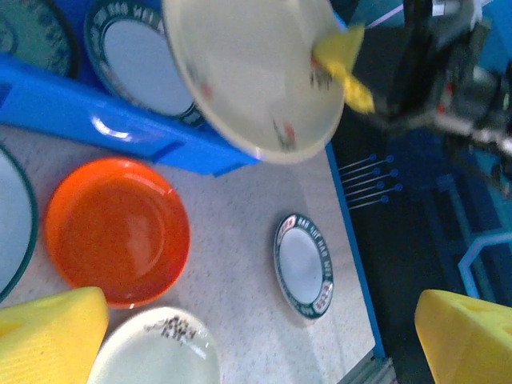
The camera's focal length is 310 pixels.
If the cream plate at pixel (253, 80) were picked up and set down at the green-rimmed plate at pixel (18, 206), it would have traveled across the image to the left.
The sideways direction that takes the gripper toward the orange plate at pixel (118, 230) is left.
Toward the cream plate at pixel (253, 80), the orange plate at pixel (118, 230) must move in the image in this vertical direction: up.
The way the cream plate at pixel (253, 80) must go, vertically in the frame, to land at the green-rimmed plate at pixel (18, 206) is down.
the depth move for the cream plate at pixel (253, 80) to reach the orange plate at pixel (118, 230), relative to the camera, is farther
